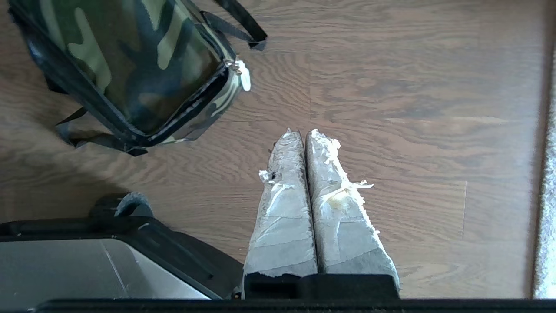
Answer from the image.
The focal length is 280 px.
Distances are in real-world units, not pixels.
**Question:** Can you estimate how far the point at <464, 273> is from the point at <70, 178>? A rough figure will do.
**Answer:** A straight line from the point at <70, 178> to the point at <464, 273> would be 34 in long.

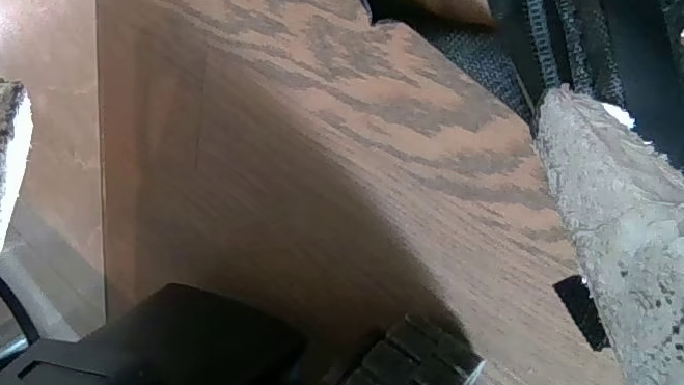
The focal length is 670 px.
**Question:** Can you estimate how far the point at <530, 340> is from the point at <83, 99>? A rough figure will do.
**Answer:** A straight line from the point at <83, 99> to the point at <530, 340> would be 18 in long.

